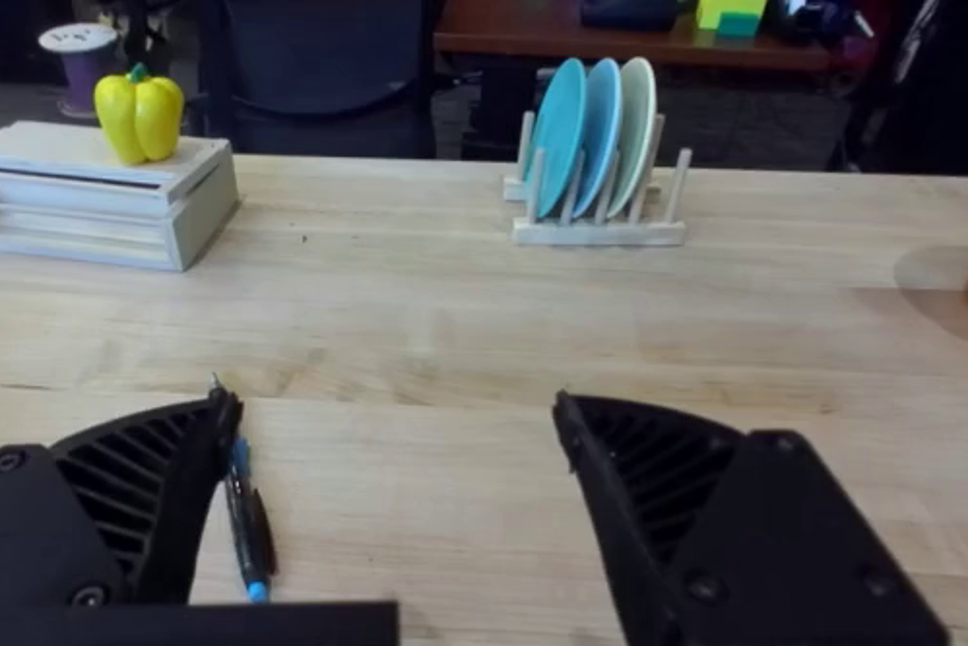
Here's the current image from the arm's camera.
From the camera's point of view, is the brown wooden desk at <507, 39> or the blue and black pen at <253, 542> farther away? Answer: The brown wooden desk
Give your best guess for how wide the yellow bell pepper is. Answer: About 5.8 centimetres
